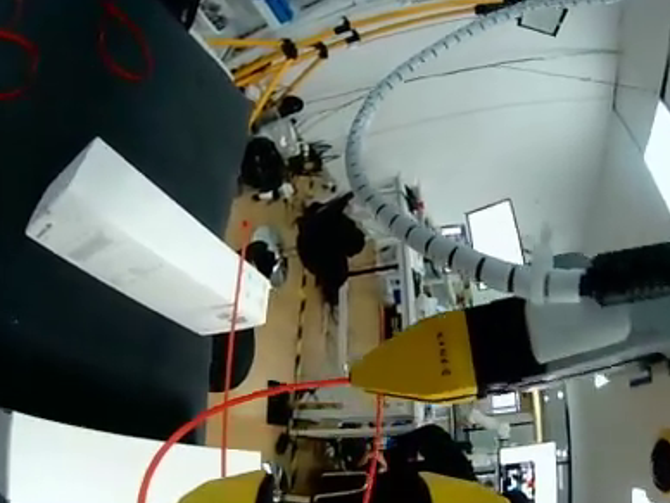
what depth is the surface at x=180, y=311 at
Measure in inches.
15.7 inches
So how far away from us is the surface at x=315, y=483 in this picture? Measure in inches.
76.1 inches
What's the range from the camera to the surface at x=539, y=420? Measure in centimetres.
450.6 centimetres
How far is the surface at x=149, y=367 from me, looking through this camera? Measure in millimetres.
373 millimetres
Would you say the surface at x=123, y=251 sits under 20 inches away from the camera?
yes
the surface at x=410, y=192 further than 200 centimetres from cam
yes
